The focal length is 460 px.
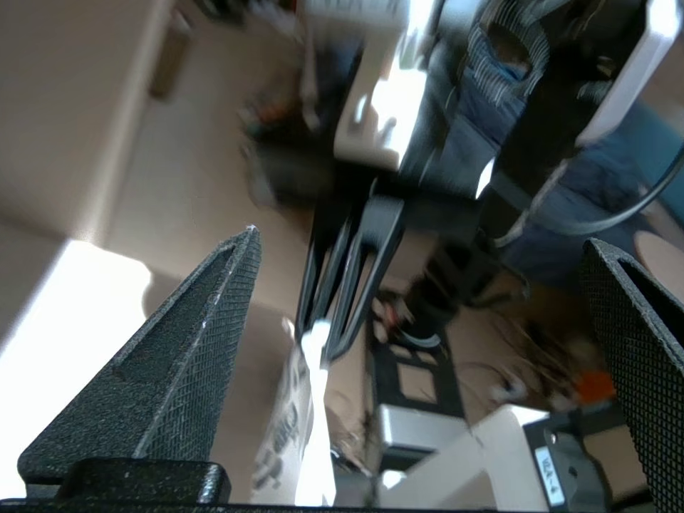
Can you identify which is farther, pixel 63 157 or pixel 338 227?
pixel 63 157

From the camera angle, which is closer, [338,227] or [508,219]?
[338,227]

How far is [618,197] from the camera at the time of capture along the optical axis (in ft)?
6.015

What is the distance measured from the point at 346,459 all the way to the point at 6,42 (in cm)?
53.9

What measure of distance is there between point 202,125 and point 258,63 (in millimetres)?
814

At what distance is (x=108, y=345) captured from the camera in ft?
1.103

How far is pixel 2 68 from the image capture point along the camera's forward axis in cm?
28.8

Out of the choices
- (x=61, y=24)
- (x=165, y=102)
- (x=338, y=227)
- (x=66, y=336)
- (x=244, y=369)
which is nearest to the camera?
(x=338, y=227)

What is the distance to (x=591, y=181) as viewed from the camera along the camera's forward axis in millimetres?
1821

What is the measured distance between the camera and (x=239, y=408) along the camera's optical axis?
0.352 meters

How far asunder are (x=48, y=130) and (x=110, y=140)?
1.42 inches

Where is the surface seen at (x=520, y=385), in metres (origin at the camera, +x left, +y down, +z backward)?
(-0.696, 0.501, -1.714)

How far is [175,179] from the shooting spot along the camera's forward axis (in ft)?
5.142

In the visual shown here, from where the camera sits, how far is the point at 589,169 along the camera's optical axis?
180.3 centimetres

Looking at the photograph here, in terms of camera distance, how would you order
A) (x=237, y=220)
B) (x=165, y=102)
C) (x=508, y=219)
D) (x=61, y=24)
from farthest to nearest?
(x=165, y=102) > (x=237, y=220) > (x=508, y=219) > (x=61, y=24)

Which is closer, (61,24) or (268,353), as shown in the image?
(61,24)

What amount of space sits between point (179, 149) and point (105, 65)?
146.7 cm

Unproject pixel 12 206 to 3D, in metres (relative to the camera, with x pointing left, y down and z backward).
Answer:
(0.237, -0.036, -0.353)

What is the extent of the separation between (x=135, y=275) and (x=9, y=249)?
0.083m

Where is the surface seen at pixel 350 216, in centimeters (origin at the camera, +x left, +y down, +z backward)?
(-0.5, -1.8, -20.3)

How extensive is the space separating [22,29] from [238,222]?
1305 millimetres

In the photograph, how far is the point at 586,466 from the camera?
1.077ft

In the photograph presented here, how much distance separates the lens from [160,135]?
1.675 m
